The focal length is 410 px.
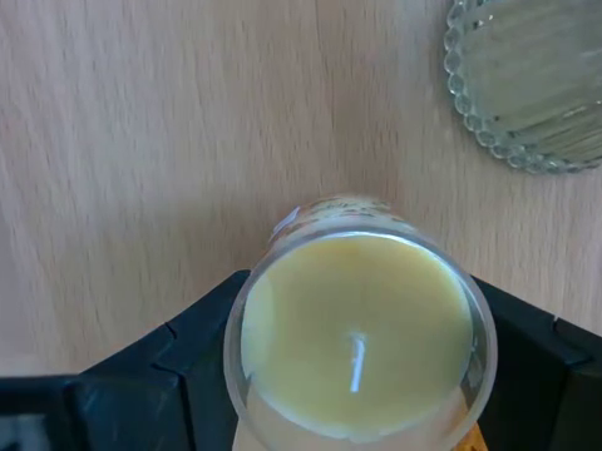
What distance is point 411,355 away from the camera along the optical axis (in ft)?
0.262

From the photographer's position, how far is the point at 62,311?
4.66 inches

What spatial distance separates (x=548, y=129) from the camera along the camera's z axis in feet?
0.317

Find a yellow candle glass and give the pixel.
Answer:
(356, 345)

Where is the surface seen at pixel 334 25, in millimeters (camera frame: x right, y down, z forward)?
(9, -53, 107)

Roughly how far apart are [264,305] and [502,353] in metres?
0.046

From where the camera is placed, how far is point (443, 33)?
4.23 inches

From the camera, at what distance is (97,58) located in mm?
107

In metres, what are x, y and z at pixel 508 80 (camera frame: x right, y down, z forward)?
(0.051, -0.035, 0.096)

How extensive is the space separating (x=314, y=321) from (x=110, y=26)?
3.56 inches

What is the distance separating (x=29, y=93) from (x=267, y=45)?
0.208 ft

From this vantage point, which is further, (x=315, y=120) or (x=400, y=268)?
(x=315, y=120)

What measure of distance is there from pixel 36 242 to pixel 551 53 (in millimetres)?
137

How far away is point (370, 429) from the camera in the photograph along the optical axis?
0.275 ft

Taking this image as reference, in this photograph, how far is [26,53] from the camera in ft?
0.348

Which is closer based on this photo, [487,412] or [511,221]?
[487,412]

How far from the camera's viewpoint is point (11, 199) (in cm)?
11.3
